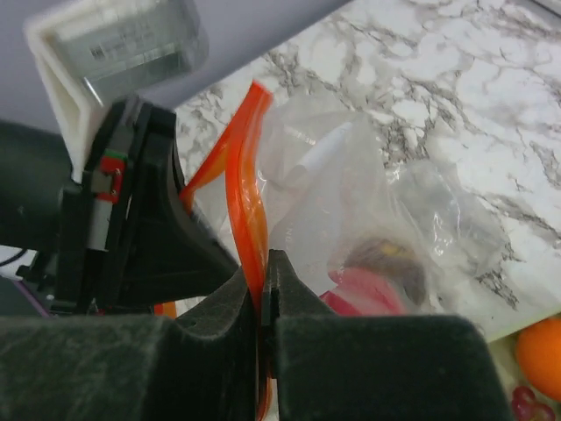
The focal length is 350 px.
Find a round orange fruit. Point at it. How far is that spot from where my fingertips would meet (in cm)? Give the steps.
Where the fingertips would meet: at (266, 254), depth: about 14.9 cm
Round orange fruit: at (538, 346), depth: about 30.9 cm
Ahead = object depth - fingertip depth = 30.9 - 14.9 = 16.0 cm
Right of the fingertips: about 23.9 cm
Down from the fingertips: about 10.4 cm
Distance = sqrt(ahead^2 + right^2 + down^2) = sqrt(16.0^2 + 23.9^2 + 10.4^2) = 30.6 cm
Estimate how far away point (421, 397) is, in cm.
3.0
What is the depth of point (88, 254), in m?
0.155
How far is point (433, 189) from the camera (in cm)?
44.9
